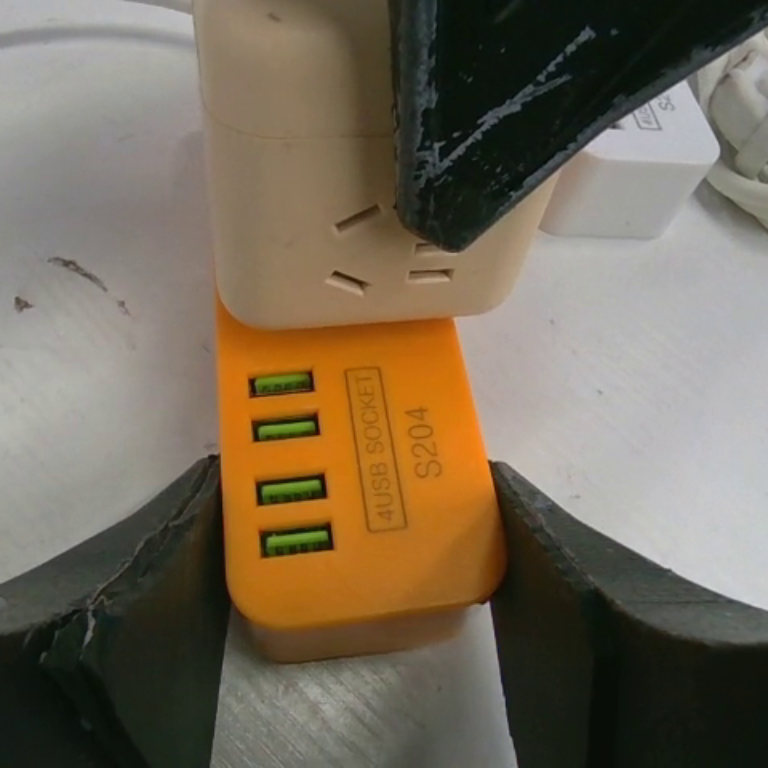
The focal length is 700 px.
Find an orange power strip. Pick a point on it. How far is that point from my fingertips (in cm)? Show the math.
Where the fingertips would meet: at (363, 459), depth ≈ 14.9 cm
Orange power strip: at (362, 524), depth ≈ 12.2 cm
Ahead = object depth - fingertip depth = 12.2 - 14.9 = -2.7 cm
Right of the fingertips ≈ 0.0 cm
Down from the fingertips ≈ 0.8 cm
Distance = sqrt(ahead^2 + right^2 + down^2) = sqrt((-2.7)^2 + 0.0^2 + 0.8^2) = 2.8 cm
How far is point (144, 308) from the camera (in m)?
0.179
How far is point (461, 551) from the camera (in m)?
0.121
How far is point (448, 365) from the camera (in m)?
0.137
